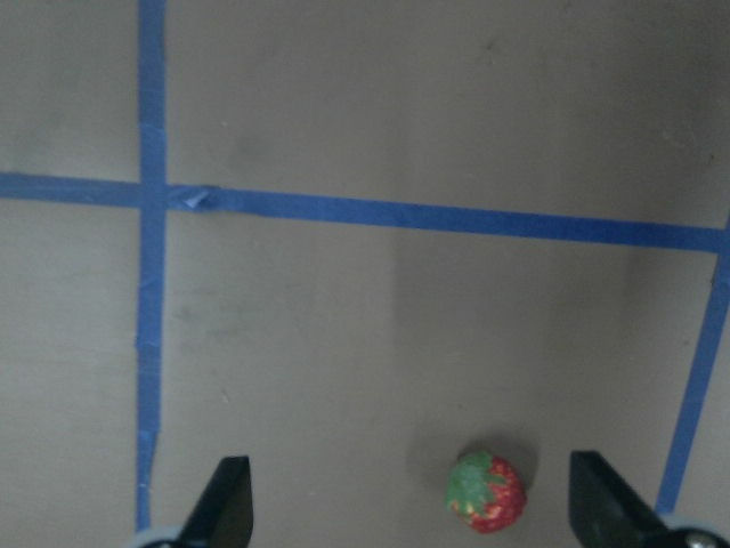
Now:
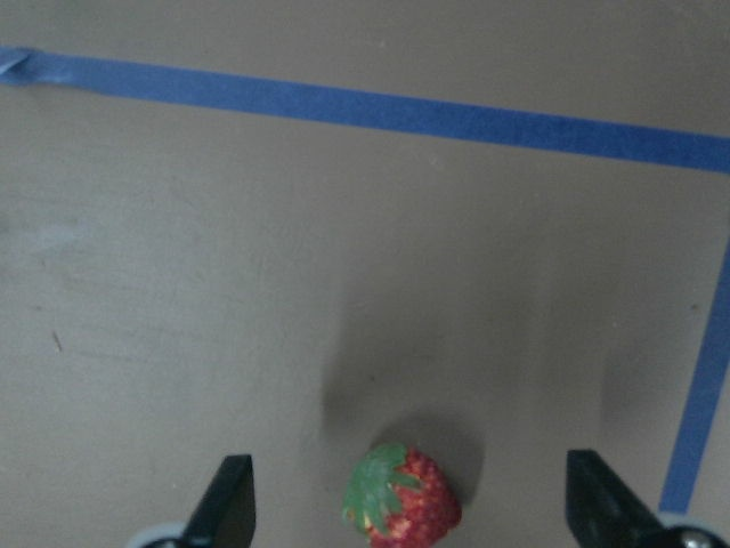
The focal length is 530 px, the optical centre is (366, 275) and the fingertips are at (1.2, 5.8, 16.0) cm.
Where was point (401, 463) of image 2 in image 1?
[489, 467]
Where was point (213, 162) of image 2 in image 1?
[347, 262]
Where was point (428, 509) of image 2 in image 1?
[512, 497]
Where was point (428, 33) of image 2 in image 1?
[503, 166]
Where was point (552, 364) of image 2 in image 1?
[587, 388]
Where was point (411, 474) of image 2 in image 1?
[497, 474]
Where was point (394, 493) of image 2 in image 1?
[488, 488]
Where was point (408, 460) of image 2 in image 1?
[494, 464]
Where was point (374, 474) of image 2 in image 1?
[472, 476]
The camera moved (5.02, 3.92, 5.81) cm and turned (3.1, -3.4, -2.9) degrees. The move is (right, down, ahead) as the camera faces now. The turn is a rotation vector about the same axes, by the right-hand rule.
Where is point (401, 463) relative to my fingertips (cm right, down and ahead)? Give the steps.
Same point in image 1: (489, 467)
Lens distortion: small
With the camera's turn undone = (489, 467) rotated by (-3.1, 3.4, 2.9) degrees = (515, 510)
Parallax in x = 515 − 401 = 114 px
Pixels from centre = 515 − 366 = 149 px
Depth = (focal length × move right − pixels from centre × move ahead) ÷ parallax = (530 × 5.02 − 149 × 5.81) ÷ 114 = (2660.6 − 865.69) ÷ 114 = 1794.91 ÷ 114 = 15.7 cm
Right of the camera = (x − centre x) × depth ÷ focal length = (401 − 366) × 15.7 ÷ 530 = 1.0 cm
Down from the camera = (y − centre y) × depth ÷ focal length = (463 − 275) × 15.7 ÷ 530 = 5.6 cm
Offset = (right, down, depth) − fingertips = (1.0, 5.6, 15.7) − (1.2, 5.8, 16.0) = (-0.2, -0.2, -0.3) cm
Between the fingers? yes
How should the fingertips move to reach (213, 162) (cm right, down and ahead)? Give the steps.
Same point in image 1: (347, 262)
Lens distortion: small
With the camera's turn undone = (347, 262) rotated by (-3.1, 3.4, 2.9) degrees = (378, 291)
Parallax in x = 378 − 213 = 165 px
Pixels from centre = 378 − 366 = 12 px
Depth = (focal length × move right − pixels from centre × move ahead) ÷ parallax = (530 × 5.02 − 12 × 5.81) ÷ 165 = (2660.6 − 69.72) ÷ 165 = 2590.88 ÷ 165 = 15.7 cm
Right of the camera = (x − centre x) × depth ÷ focal length = (213 − 366) × 15.7 ÷ 530 = -4.5 cm
Down from the camera = (y − centre y) × depth ÷ focal length = (162 − 275) × 15.7 ÷ 530 = -3.3 cm
Offset = (right, down, depth) − fingertips = (-4.5, -3.3, 15.7) − (1.2, 5.8, 16.0) = (-5.7, -9.1, -0.3) cm
Between the fingers? no
